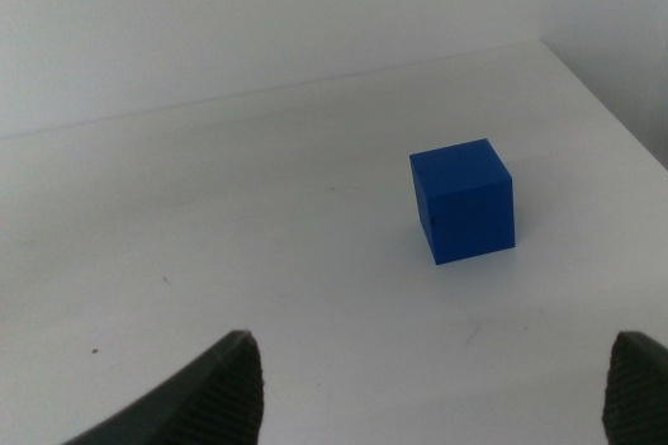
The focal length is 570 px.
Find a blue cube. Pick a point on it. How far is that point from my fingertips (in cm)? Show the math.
Where the fingertips would meet: pixel (432, 374), depth: about 11.9 cm
Blue cube: pixel (463, 199), depth: about 32.3 cm
Ahead = object depth - fingertip depth = 32.3 - 11.9 = 20.4 cm
Right of the fingertips: about 3.0 cm
Down from the fingertips: about -4.3 cm
Distance = sqrt(ahead^2 + right^2 + down^2) = sqrt(20.4^2 + 3.0^2 + (-4.3)^2) = 21.1 cm
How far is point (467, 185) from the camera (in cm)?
32.2
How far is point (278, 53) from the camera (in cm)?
60.6
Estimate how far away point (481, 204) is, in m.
0.33
